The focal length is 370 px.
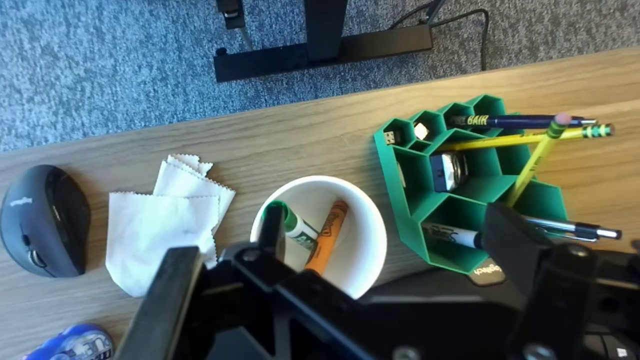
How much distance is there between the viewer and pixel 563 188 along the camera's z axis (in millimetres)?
351

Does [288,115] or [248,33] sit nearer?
[288,115]

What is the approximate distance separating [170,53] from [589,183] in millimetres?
1074

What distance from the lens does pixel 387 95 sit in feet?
1.14

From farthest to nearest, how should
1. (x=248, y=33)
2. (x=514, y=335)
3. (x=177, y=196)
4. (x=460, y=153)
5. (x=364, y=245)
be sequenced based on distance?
1. (x=248, y=33)
2. (x=177, y=196)
3. (x=460, y=153)
4. (x=364, y=245)
5. (x=514, y=335)

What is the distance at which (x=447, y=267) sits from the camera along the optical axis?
264 mm

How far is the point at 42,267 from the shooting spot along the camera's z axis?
330 millimetres

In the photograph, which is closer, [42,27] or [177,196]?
[177,196]

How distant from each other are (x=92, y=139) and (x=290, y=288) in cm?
34.1

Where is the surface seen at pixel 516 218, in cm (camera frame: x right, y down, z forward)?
(7.6, 1.5, 14.1)

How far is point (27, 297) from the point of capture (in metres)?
0.35

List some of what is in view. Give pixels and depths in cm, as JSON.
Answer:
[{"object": "keyboard", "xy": [439, 283], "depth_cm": 33.3}, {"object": "cup", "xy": [365, 230], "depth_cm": 28.3}, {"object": "black marker", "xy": [452, 234], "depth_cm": 28.5}, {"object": "green-capped marker", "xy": [304, 232], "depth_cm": 27.0}, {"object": "green organizer", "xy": [485, 185], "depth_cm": 28.9}, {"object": "blue container", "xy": [80, 344], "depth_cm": 31.7}]

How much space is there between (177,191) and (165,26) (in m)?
0.92

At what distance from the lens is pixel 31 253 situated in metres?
0.32

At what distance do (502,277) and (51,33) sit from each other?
51.80 inches

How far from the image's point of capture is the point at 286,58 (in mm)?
1007

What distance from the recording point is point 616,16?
3.617 feet

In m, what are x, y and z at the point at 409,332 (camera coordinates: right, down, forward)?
(0.019, 0.032, 0.076)
